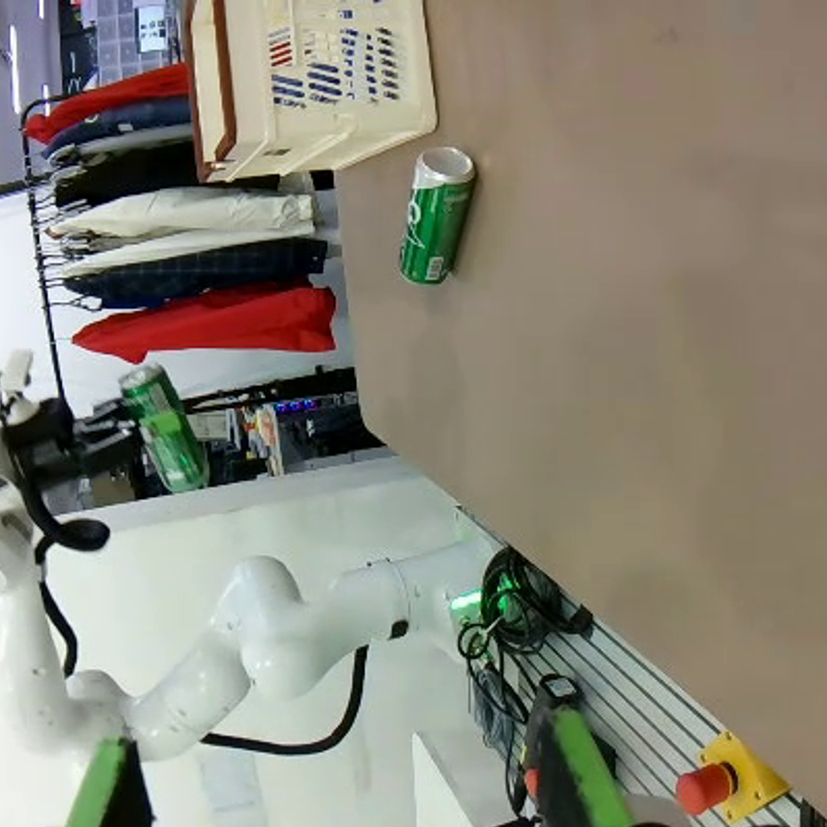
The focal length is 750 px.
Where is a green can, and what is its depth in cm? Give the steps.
Position in the image: (177, 450)
Edges: (137, 367), (194, 487)
Apparent size = √((194 − 137)² + (487 − 367)²) = 133 px
Actual size ≈ 13.6 cm
Distance from the camera = focal length × actual size ÷ apparent size = 750 × 13.6 ÷ 133 = 76.7 cm
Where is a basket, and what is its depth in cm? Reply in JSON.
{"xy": [305, 83], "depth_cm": 61.7}
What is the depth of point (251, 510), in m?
2.140
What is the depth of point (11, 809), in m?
2.125
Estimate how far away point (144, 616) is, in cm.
211.7
